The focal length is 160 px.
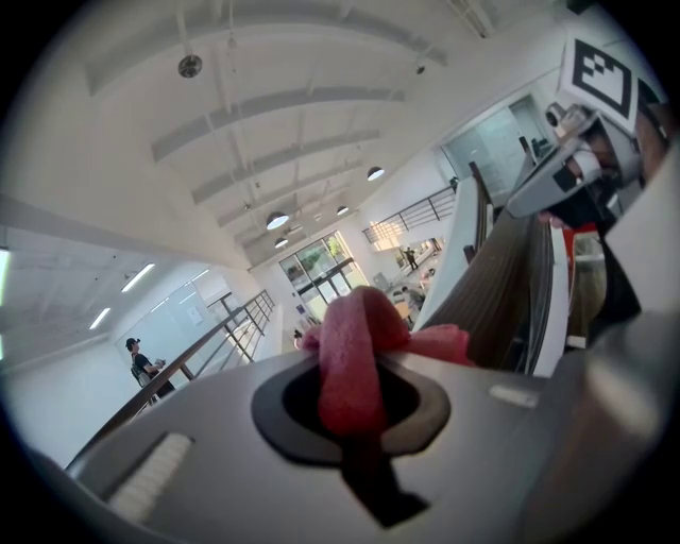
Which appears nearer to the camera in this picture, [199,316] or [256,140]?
[256,140]

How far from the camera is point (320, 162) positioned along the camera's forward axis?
4490 mm

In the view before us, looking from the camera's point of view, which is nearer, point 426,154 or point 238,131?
point 238,131

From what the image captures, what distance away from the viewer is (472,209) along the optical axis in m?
2.742

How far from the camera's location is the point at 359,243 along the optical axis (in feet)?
28.521

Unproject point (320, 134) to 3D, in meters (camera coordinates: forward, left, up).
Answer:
(3.376, 0.540, 3.316)

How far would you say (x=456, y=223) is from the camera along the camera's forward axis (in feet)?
8.371

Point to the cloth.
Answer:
(356, 350)

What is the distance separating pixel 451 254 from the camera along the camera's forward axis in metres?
2.414

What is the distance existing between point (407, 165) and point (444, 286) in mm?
4338

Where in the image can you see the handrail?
(499, 287)

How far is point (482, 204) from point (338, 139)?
412.4 centimetres

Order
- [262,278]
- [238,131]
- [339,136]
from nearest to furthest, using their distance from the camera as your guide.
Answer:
1. [238,131]
2. [339,136]
3. [262,278]

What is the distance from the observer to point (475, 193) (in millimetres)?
2896

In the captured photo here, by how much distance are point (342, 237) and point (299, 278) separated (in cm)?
312.5

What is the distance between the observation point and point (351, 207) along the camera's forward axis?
8.187m

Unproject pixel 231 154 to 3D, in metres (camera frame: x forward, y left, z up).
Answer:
(2.436, 2.210, 2.209)

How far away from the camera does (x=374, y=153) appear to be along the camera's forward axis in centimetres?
506.1

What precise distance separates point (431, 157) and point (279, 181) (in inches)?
179.09
